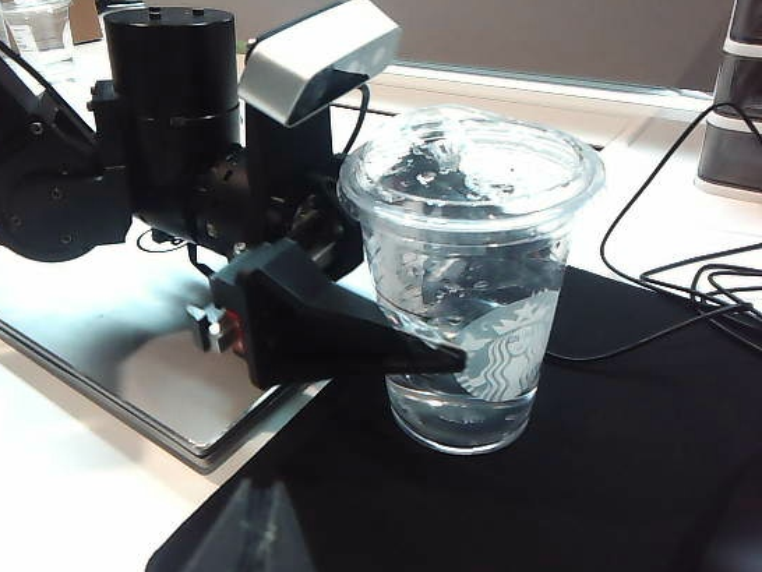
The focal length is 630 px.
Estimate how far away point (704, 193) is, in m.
0.464
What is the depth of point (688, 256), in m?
0.395
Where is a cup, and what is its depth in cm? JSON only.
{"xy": [465, 197], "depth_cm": 20.8}
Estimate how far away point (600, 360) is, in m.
0.310
